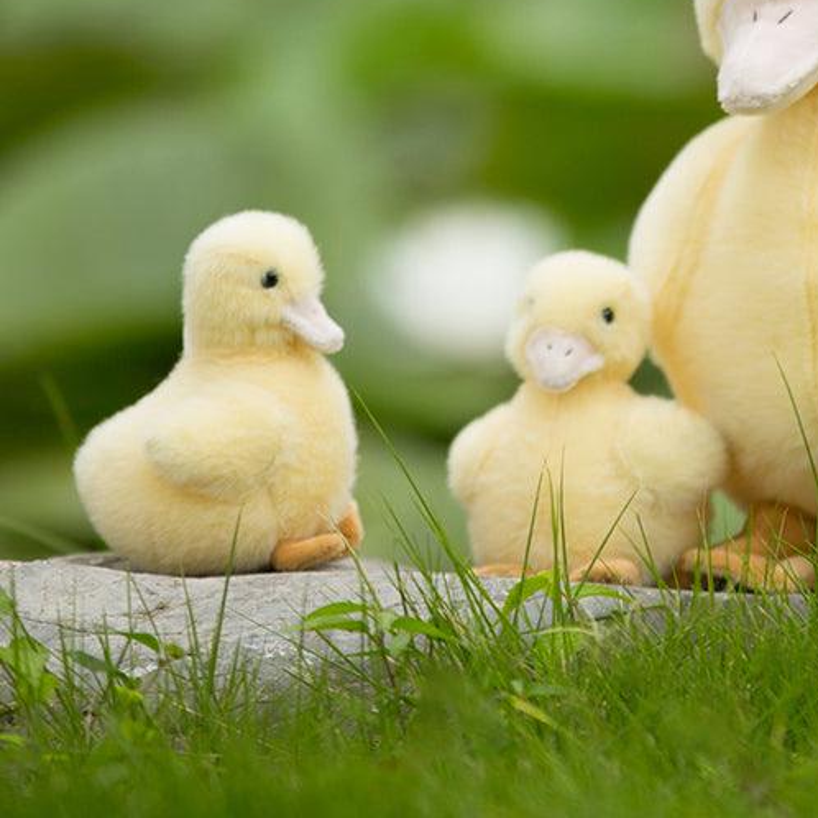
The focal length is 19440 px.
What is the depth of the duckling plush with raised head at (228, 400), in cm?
668.6
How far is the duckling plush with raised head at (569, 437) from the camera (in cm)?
669.1
